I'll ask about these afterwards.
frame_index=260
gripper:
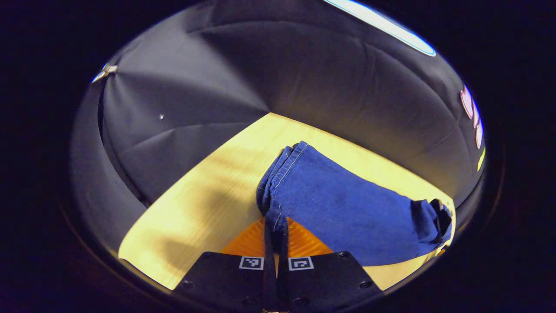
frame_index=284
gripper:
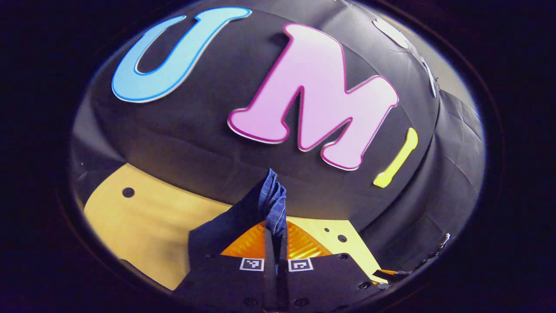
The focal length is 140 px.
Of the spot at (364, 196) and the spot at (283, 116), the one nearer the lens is the spot at (283, 116).
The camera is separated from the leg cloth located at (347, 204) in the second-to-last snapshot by 19.1 cm.
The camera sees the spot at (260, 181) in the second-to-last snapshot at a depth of 20.5 cm.
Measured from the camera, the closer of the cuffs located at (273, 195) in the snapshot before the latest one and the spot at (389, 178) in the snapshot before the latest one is the cuffs located at (273, 195) in the snapshot before the latest one.
